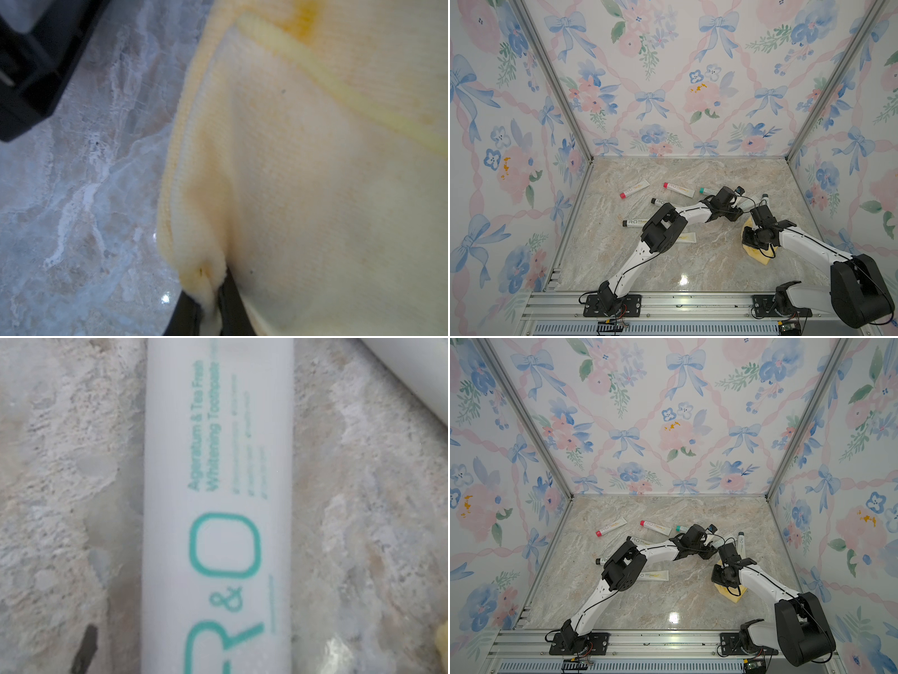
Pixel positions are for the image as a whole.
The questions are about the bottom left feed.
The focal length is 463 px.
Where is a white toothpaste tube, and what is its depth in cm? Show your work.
Location: (216, 503)
Edges: (142, 559), (290, 560)
Size in the image = √((290 - 142)² + (560 - 559)²) = 148 px
True size ≈ 3.3 cm
Depth = focal length × true size / size in the image = 463 × 3.3 / 148 = 10.3 cm
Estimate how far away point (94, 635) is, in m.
0.108
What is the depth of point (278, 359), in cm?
12.8
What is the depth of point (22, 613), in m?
0.107
